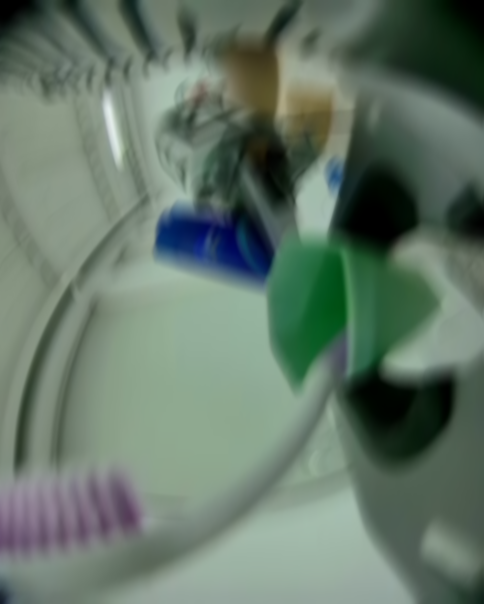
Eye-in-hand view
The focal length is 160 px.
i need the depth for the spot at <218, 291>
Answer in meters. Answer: 1.36 m
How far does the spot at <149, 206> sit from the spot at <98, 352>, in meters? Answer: 3.32 m
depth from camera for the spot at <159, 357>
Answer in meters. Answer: 0.99 m
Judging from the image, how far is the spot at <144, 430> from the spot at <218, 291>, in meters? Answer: 1.09 m
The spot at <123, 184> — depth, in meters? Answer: 2.41 m
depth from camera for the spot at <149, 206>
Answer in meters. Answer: 3.10 m
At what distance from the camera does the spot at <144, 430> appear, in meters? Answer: 0.68 m
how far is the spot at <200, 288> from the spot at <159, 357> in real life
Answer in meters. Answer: 0.65 m
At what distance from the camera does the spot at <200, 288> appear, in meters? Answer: 1.40 m
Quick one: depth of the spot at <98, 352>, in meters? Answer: 1.03 m
